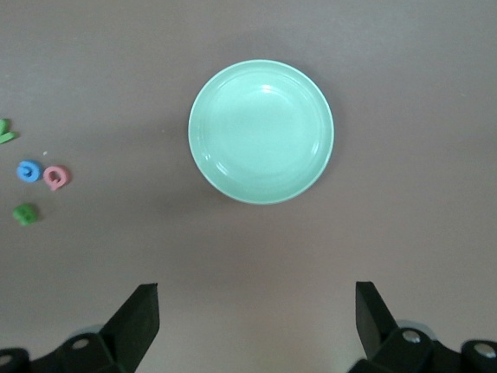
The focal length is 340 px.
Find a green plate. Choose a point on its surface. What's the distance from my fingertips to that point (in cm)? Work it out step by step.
Where the fingertips would meet: pixel (257, 288), depth: about 16.4 cm
Green plate: pixel (261, 131), depth: about 47.7 cm
Ahead = object depth - fingertip depth = 47.7 - 16.4 = 31.3 cm
Right of the fingertips: about -1.5 cm
Down from the fingertips: about -10.9 cm
Straight-line distance = sqrt(ahead^2 + right^2 + down^2) = sqrt(31.3^2 + (-1.5)^2 + (-10.9)^2) = 33.2 cm
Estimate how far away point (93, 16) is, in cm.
44.6
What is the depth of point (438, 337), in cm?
56.5
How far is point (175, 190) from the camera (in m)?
0.507
